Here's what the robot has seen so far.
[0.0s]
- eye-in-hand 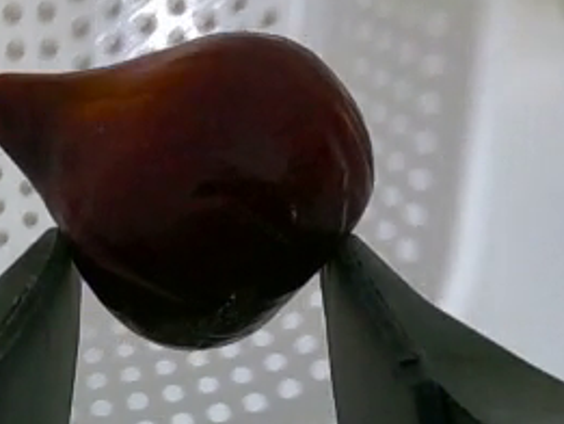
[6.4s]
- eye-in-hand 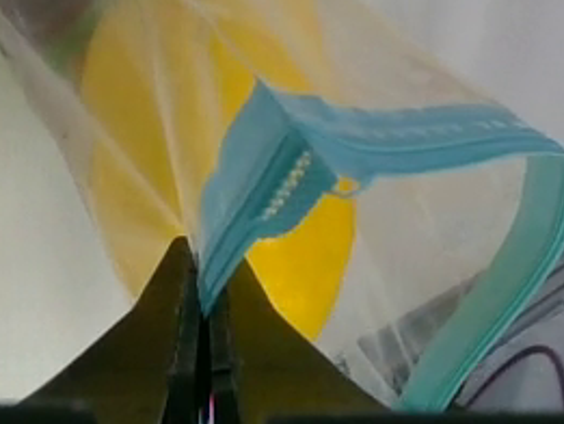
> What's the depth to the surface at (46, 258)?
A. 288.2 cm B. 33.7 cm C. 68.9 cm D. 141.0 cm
B
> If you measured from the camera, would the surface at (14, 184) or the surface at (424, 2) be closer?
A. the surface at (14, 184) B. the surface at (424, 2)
A
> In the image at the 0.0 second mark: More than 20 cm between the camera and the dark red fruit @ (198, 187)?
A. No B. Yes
A
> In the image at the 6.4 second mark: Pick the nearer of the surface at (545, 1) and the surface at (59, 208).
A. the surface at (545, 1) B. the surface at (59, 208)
B
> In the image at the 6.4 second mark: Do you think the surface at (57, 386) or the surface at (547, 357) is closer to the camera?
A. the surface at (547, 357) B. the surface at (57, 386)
B
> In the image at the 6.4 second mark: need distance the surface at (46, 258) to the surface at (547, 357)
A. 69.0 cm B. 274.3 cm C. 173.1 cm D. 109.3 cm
A
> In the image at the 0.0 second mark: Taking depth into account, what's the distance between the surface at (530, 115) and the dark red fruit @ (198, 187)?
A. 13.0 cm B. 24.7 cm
B
